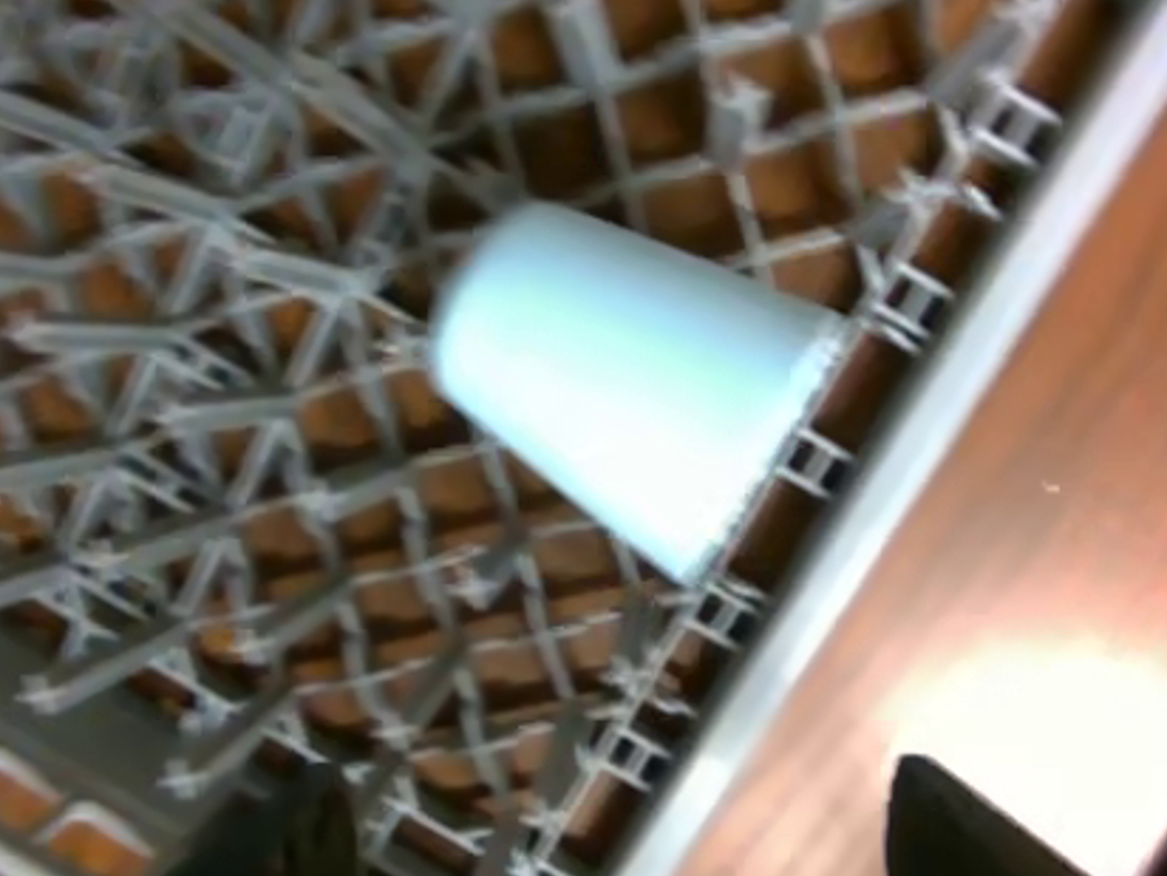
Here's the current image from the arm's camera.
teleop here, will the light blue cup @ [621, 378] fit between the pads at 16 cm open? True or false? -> True.
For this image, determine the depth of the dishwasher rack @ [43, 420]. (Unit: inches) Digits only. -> 14.8
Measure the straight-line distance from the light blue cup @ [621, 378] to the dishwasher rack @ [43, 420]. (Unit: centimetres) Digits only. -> 28.9
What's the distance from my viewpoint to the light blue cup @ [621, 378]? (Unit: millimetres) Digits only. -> 206
